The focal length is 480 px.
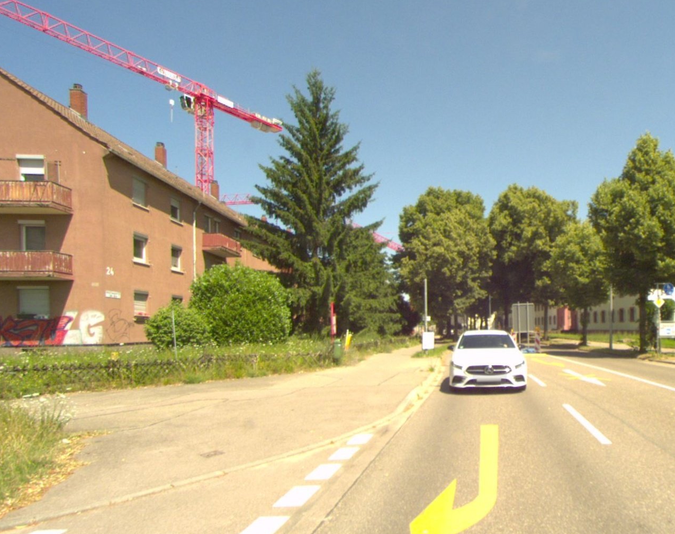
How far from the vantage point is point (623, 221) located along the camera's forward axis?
20308mm

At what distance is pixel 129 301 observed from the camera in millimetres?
26554

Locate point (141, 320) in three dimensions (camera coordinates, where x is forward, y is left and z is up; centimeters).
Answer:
(2308, 758, -236)

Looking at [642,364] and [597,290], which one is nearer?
[642,364]

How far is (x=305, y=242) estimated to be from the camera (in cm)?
3259

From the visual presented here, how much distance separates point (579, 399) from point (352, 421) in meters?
4.88

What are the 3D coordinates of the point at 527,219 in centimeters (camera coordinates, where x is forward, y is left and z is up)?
(4787, -1975, 525)

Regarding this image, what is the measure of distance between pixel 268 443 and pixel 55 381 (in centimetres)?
932

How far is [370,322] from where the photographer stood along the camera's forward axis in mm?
31962

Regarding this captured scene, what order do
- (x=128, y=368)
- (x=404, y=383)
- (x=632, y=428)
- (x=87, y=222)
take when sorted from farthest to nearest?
(x=87, y=222), (x=128, y=368), (x=404, y=383), (x=632, y=428)

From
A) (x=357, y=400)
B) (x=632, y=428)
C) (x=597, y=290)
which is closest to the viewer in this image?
(x=632, y=428)

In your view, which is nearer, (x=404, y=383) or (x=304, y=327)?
(x=404, y=383)

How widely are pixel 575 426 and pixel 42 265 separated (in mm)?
22219

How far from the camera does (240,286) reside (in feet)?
89.6

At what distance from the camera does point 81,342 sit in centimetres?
2385

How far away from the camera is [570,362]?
64.2ft

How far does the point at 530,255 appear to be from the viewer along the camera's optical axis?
1854 inches

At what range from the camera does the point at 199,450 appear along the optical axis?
7.02 meters

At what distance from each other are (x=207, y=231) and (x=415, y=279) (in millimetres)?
18953

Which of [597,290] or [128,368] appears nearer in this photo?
[128,368]

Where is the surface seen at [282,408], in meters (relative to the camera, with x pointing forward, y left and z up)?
(9.67, 0.94, -2.72)

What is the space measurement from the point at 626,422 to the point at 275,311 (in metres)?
22.3

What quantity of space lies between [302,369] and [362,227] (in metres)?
19.0
